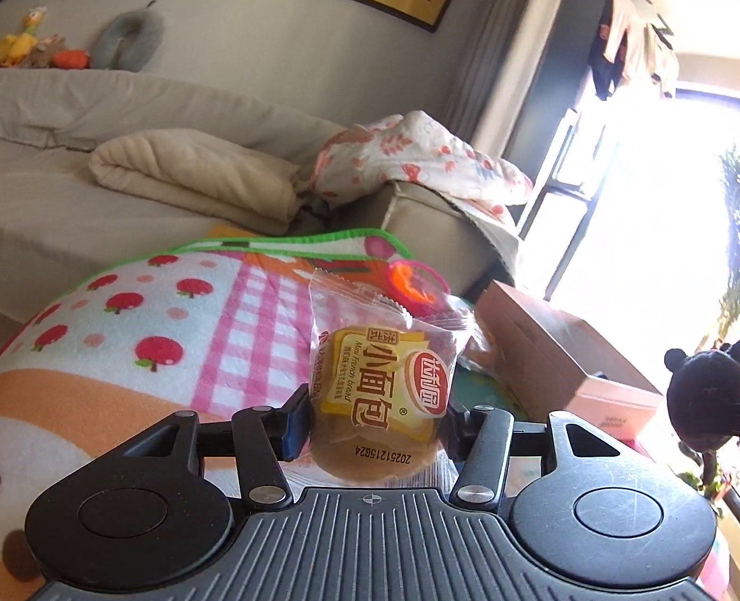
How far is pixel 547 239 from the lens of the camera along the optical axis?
9.576ft

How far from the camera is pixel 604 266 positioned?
2.282m

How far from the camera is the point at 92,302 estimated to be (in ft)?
0.664

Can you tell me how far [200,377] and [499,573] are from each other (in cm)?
18.4

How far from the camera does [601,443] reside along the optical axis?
72mm

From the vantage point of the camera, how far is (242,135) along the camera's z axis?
90.6cm

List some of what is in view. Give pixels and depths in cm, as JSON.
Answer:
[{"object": "yellow label", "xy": [379, 397], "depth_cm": 11.1}]

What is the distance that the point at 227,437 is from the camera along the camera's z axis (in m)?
0.084

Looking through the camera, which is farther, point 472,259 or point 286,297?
point 472,259

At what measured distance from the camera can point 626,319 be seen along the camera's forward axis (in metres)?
2.014

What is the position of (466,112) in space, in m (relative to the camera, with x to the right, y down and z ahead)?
(0.271, -0.530, 0.868)

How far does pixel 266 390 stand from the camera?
0.656 feet

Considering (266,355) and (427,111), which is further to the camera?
(427,111)

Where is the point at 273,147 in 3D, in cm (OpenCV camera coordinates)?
(-28.4, -45.0, 94.3)

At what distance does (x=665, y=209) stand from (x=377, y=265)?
2.501 m

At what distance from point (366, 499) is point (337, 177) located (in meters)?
0.569

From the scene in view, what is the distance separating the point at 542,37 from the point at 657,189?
1.963 metres

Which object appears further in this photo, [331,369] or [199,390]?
[199,390]
